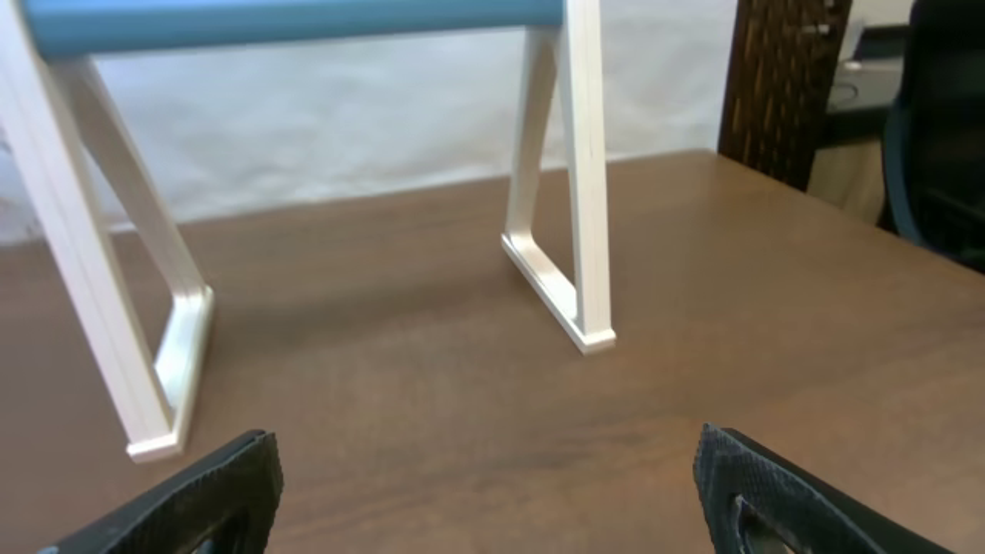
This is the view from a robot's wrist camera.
Is the blue cloth located at x=80, y=28 less than 20cm from where the fingers end? (yes/no)
no
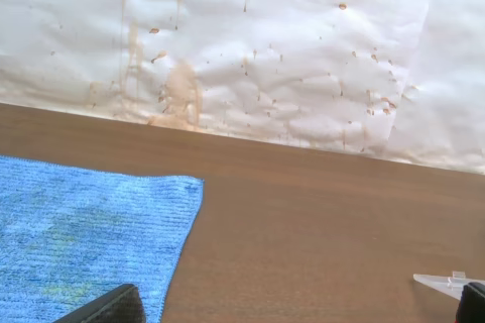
Is the blue cloth located at x=83, y=230 less than 10cm from where the fingers end? (yes/no)
no
